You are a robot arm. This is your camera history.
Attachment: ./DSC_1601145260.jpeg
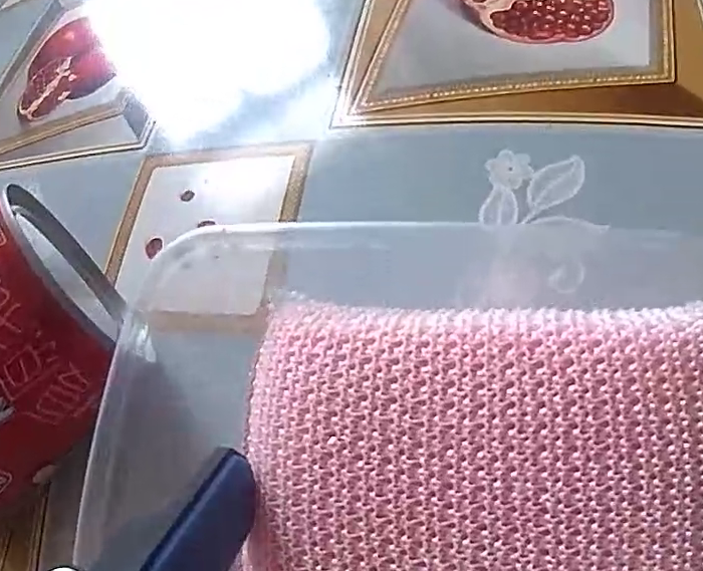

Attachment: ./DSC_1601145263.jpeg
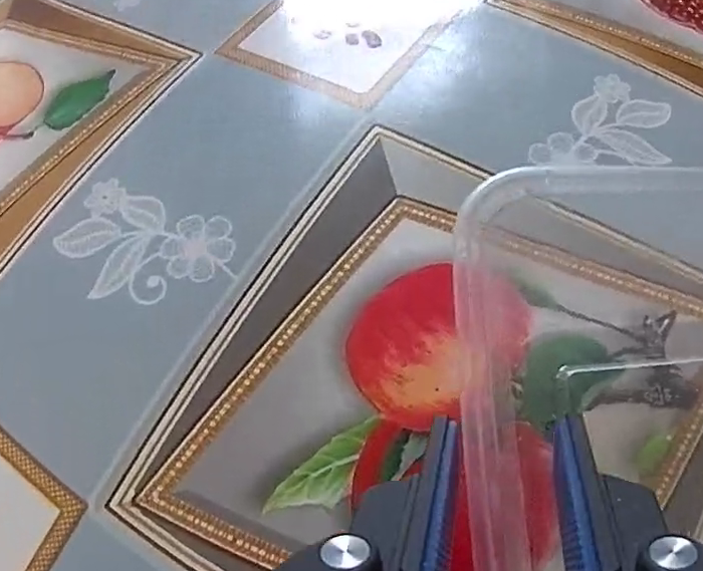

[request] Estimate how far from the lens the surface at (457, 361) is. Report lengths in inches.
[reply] 6.0 inches
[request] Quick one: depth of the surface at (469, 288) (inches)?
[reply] 6.2 inches
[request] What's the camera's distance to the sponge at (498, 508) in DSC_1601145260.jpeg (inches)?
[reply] 4.0 inches
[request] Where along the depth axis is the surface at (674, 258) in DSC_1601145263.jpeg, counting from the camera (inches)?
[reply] 6.3 inches
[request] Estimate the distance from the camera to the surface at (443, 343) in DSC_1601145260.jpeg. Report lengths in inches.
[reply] 4.4 inches
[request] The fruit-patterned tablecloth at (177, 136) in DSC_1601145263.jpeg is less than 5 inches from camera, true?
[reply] nope
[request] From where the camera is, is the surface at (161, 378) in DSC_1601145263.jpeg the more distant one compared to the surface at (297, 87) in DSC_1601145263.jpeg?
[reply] nope
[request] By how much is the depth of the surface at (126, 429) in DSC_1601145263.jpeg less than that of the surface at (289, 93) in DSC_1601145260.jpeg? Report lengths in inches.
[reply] 2.6 inches
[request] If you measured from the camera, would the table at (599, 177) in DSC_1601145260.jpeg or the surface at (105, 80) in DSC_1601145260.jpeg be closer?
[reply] the table at (599, 177) in DSC_1601145260.jpeg
